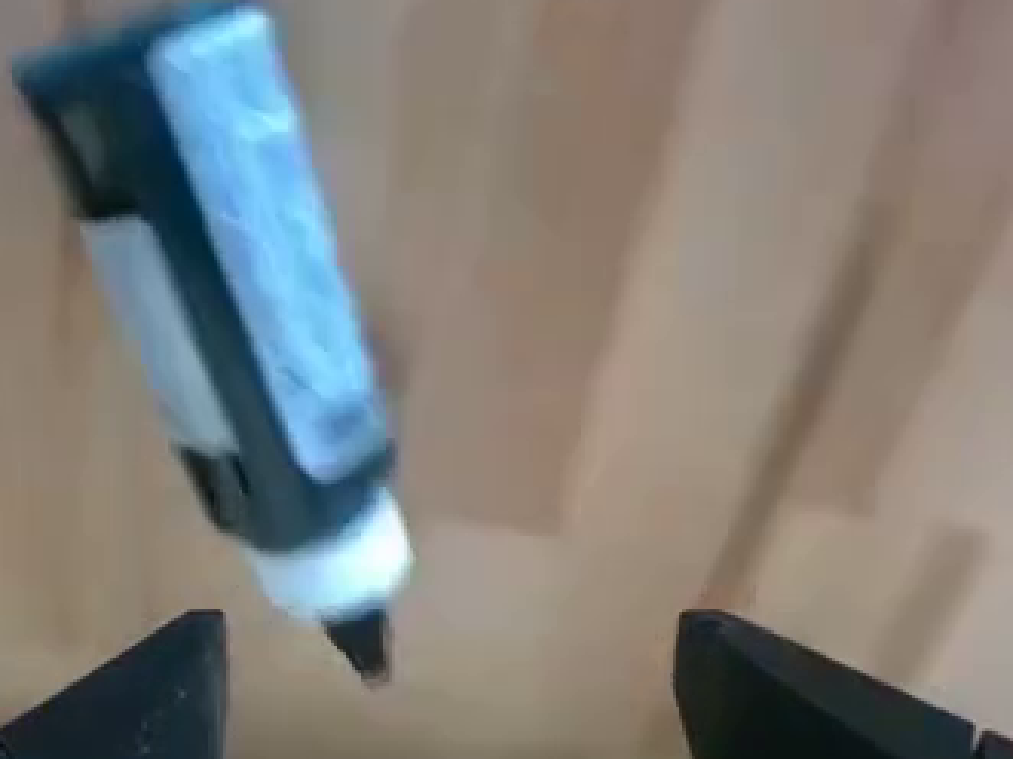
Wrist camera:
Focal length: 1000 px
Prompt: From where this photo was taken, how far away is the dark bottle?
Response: 5.5 inches.

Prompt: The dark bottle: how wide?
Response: 1.3 inches.

